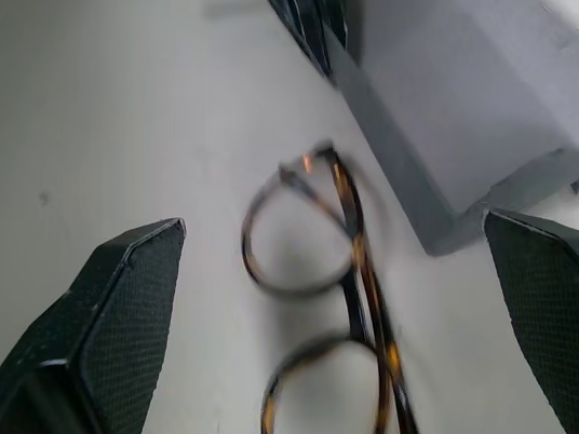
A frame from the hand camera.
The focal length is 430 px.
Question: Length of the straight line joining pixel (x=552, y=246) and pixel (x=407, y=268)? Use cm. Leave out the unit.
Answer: 7.9

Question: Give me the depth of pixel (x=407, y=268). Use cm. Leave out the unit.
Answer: 15.3

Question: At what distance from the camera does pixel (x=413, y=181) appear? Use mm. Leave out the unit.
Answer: 158

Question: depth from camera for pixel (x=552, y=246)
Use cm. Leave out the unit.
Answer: 7.5

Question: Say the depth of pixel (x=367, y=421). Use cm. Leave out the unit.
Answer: 13.0

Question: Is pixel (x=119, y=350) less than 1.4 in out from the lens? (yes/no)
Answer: No

